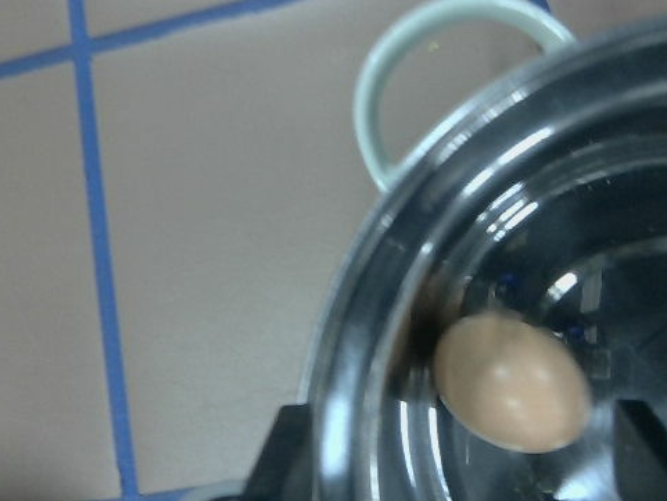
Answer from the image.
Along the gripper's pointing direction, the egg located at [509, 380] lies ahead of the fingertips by 6.4 centimeters.
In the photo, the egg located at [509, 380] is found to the right of the gripper.
